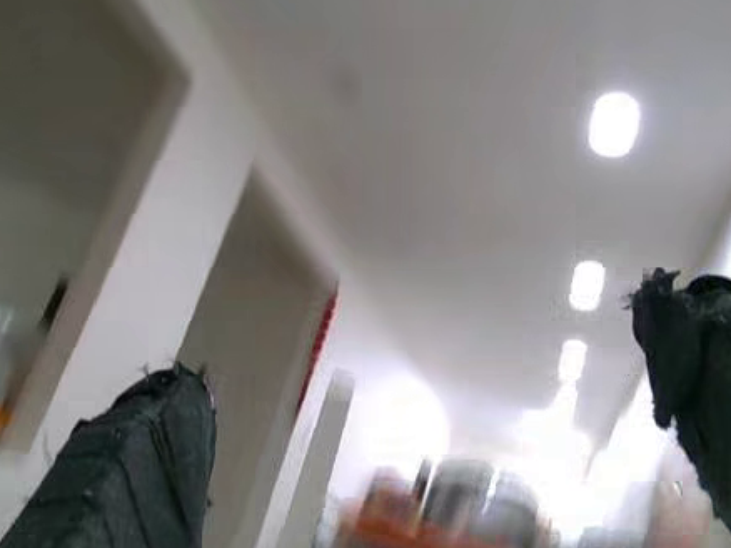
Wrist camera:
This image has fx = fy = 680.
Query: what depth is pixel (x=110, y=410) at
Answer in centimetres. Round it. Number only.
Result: 9
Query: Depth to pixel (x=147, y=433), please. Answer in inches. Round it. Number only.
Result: 3
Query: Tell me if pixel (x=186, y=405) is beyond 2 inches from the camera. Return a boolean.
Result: True
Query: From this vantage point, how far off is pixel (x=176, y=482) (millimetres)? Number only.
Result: 85
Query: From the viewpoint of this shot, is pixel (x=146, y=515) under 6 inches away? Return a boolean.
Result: True
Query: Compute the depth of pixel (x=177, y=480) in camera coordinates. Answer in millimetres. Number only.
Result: 85
